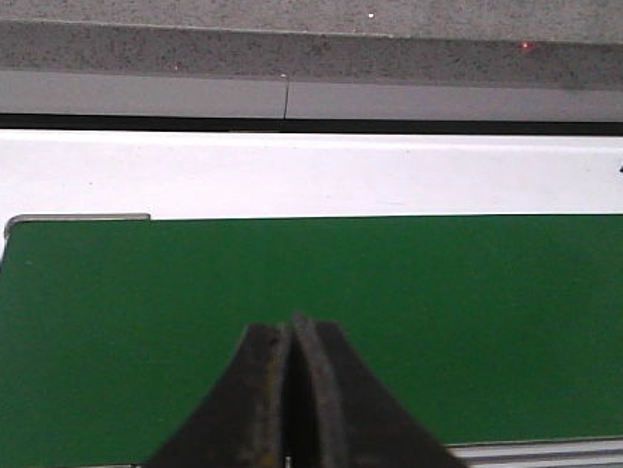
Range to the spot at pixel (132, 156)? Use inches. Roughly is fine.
Close to 21 in.
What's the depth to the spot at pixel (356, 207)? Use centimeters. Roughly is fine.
I'd say 53 cm.
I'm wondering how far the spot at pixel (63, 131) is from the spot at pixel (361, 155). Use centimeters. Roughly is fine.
It's about 24 cm.
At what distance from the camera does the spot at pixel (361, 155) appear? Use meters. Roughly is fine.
Approximately 0.58 m.
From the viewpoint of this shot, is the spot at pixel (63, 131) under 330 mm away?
no
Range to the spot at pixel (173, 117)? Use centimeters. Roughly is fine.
About 58 cm from the camera.
